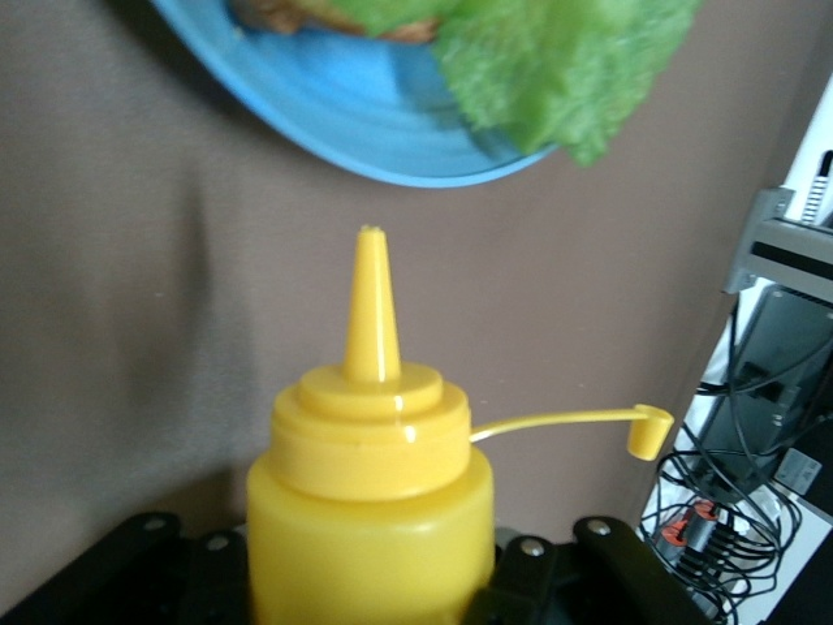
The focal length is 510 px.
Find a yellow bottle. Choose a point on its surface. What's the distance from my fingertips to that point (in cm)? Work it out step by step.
Where the fingertips would meet: at (386, 498), depth: about 16.4 cm
Yellow bottle: at (371, 530), depth: about 8.0 cm
Forward = object depth - fingertip depth = 8.0 - 16.4 = -8.4 cm
Right of the fingertips: about 0.3 cm
Down from the fingertips: about -2.5 cm
Distance = sqrt(forward^2 + right^2 + down^2) = sqrt((-8.4)^2 + 0.3^2 + (-2.5)^2) = 8.8 cm
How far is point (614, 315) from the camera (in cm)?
31.7
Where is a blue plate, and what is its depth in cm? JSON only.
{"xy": [368, 104], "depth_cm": 15.6}
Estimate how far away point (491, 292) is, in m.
0.24
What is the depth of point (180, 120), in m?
0.14
